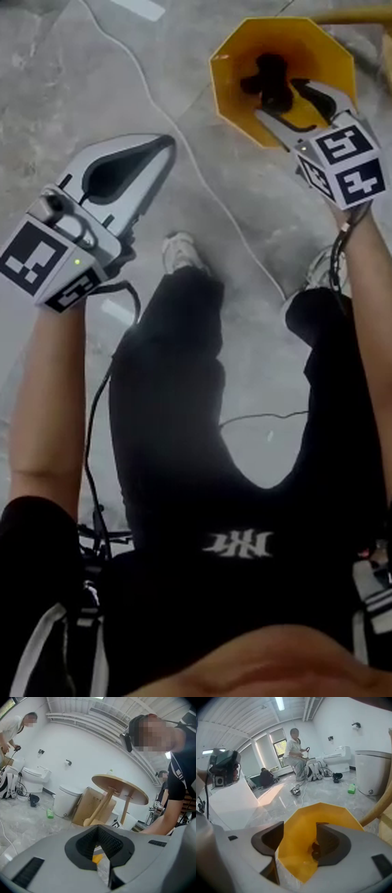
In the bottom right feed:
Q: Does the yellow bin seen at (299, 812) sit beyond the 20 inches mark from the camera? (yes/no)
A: no
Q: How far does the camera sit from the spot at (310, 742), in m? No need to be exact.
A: Roughly 2.10 metres.
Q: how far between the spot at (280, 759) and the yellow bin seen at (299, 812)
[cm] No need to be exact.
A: Roughly 331 centimetres in a straight line.
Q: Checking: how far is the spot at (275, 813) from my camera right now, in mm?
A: That's 688 millimetres.
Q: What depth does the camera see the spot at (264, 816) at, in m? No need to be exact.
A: I'd estimate 0.72 metres.
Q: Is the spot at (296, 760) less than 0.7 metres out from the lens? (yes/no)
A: no
